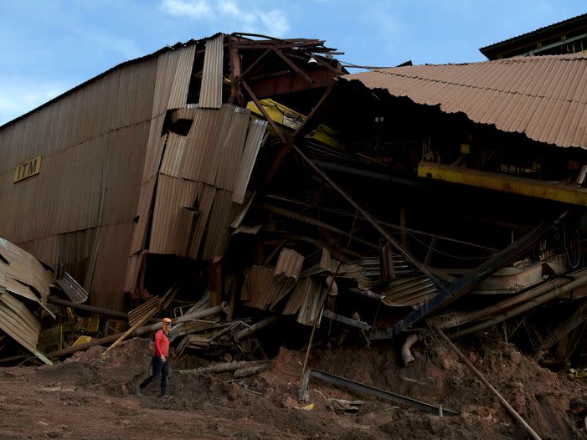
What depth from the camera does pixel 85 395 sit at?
11.3 metres

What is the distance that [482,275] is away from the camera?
39.7 feet

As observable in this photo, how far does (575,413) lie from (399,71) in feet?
29.7

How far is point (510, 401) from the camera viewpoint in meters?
11.1

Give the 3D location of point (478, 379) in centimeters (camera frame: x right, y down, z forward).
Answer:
(352, 304, 1180)

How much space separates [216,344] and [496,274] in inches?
256

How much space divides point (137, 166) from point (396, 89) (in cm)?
930

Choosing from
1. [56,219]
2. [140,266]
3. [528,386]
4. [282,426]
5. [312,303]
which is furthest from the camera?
[56,219]

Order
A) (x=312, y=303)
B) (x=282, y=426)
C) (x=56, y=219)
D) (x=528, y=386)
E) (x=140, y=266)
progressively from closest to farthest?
(x=282, y=426), (x=528, y=386), (x=312, y=303), (x=140, y=266), (x=56, y=219)

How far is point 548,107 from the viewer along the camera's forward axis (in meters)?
12.8

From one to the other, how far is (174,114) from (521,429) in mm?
12458

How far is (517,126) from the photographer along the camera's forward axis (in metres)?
11.6

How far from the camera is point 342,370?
12993mm

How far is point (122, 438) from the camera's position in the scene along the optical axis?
796 centimetres

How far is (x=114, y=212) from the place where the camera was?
63.5ft

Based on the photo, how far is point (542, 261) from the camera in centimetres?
1282

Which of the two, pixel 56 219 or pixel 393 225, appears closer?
pixel 393 225

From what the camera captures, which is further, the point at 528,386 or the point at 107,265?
the point at 107,265

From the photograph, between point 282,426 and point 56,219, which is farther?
point 56,219

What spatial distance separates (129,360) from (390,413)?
21.1ft

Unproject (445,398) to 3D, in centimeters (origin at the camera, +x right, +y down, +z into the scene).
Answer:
(286, 335, 1161)

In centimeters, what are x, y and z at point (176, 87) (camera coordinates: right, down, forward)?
(-350, -396, 1837)

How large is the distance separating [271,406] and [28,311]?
8718 mm
